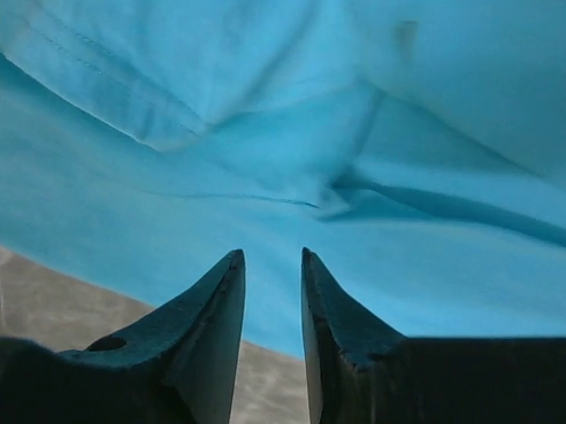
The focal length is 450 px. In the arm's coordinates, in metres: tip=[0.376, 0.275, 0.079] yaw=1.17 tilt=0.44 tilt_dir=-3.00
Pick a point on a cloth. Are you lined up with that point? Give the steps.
Cloth: at (412, 105)
Spot straight below the gripper: (307, 189)
Gap right in the image ≈ 0.039 m
Gap up in the image ≈ 0.039 m
Image right, in the arm's axes = (cos(yaw), sin(yaw)) = (cos(1.17), sin(1.17)) = (0.390, 0.921)
Image up, in the arm's axes = (-sin(yaw), cos(yaw)) = (-0.921, 0.390)
Move = gap right · image right + gap up · image up = 0.039 · (0.390, 0.921) + 0.039 · (-0.921, 0.390) = (-0.021, 0.051) m
New position = tip + move = (0.376, 0.275) + (-0.021, 0.051) = (0.355, 0.326) m
Distance to move = √((-0.021)² + 0.051²) = 0.055 m
Lined up (within 0.02 m)? 0.055 ≥ 0.02, so no
